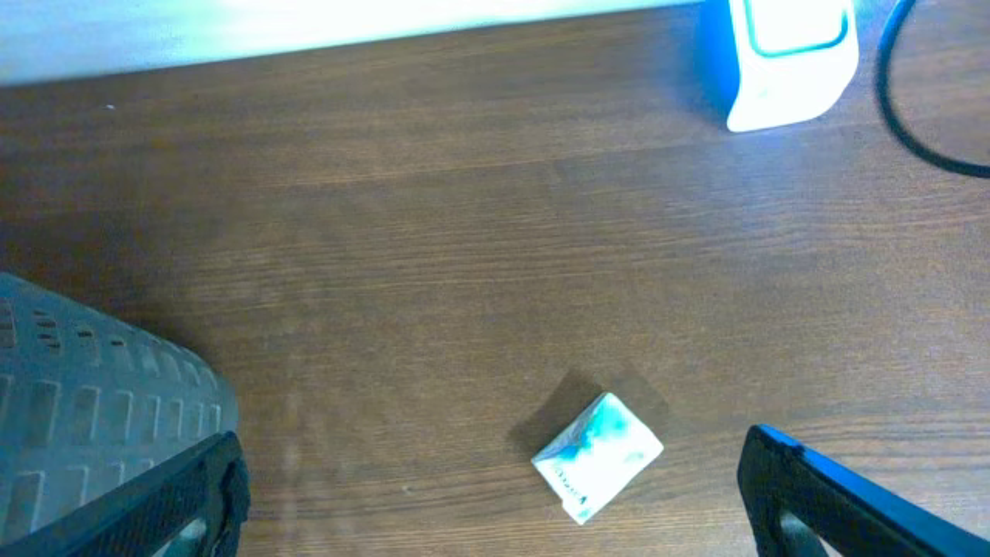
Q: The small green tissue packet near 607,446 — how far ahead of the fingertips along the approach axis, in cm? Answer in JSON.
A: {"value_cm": 18.1}
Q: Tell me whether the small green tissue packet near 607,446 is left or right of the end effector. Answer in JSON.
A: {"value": "right"}
